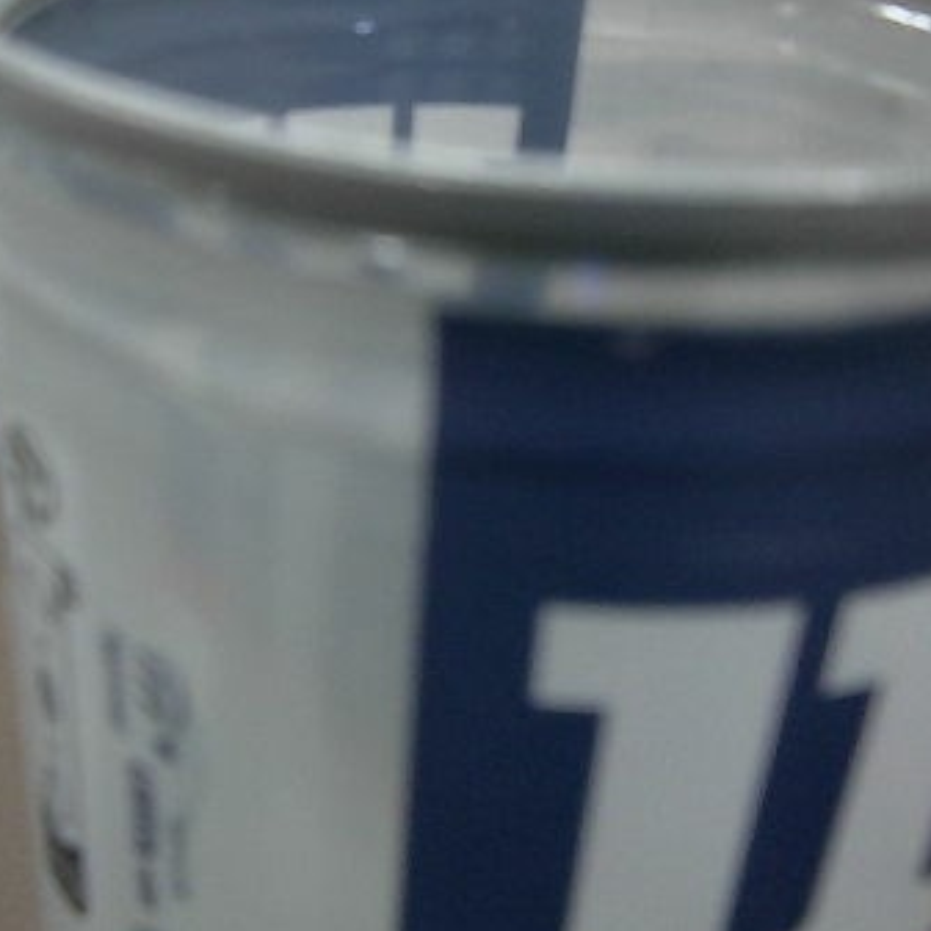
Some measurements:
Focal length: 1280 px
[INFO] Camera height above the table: 251mm
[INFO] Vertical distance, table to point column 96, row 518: 162mm
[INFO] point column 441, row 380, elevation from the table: 188mm
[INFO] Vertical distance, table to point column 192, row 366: 186mm
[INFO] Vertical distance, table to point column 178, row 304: 191mm
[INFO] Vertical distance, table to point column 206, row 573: 163mm
